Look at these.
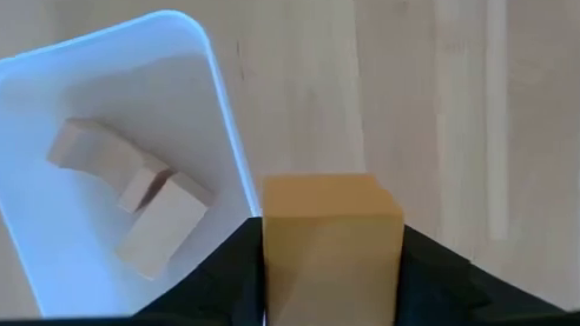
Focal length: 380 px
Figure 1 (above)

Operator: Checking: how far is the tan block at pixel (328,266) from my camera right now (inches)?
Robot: 3.1 inches
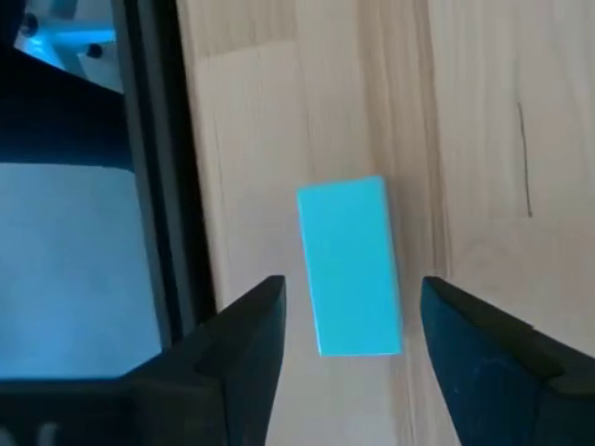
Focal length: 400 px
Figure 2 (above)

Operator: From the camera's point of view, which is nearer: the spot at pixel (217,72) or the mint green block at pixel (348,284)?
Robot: The mint green block at pixel (348,284)
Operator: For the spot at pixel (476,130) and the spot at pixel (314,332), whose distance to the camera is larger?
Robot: The spot at pixel (314,332)
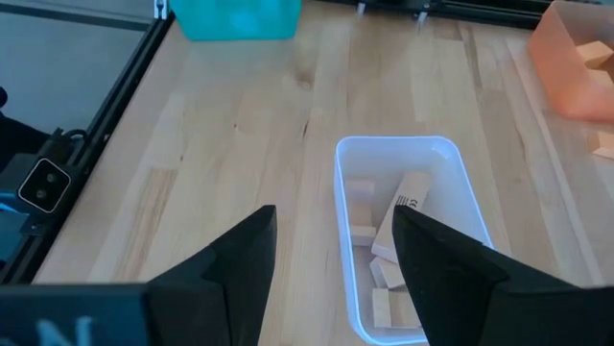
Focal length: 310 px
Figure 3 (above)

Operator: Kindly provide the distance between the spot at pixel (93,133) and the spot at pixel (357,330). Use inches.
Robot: 14.6 inches
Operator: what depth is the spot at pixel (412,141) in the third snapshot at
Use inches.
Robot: 12.7 inches
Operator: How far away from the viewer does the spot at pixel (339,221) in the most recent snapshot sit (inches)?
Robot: 12.2 inches
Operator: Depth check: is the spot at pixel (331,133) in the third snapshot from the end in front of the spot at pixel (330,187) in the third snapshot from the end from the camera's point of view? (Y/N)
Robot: N
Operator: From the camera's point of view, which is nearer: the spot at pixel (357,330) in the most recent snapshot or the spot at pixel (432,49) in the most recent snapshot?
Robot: The spot at pixel (357,330) in the most recent snapshot
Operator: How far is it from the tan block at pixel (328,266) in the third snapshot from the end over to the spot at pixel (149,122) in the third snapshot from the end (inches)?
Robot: 7.9 inches
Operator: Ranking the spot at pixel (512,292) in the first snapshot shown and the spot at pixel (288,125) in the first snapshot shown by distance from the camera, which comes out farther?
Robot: The spot at pixel (288,125) in the first snapshot shown
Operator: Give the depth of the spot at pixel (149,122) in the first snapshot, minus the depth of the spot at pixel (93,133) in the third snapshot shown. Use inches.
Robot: -4.9 inches
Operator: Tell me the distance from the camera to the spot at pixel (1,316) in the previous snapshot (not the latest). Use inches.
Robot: 39.7 inches
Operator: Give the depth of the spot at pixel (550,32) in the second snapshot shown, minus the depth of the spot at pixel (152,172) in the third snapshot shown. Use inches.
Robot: -9.3 inches
